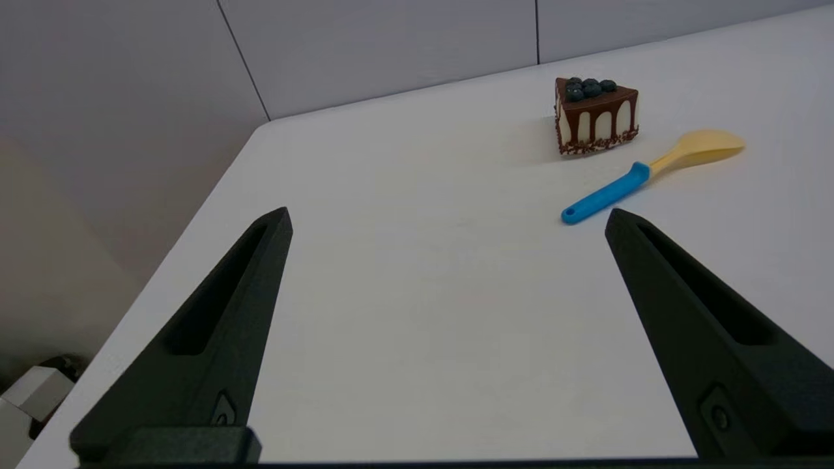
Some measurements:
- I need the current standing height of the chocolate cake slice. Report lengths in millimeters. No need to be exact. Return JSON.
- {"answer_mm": 53}
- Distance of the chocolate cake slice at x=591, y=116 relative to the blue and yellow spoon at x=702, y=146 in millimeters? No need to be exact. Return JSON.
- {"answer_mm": 89}
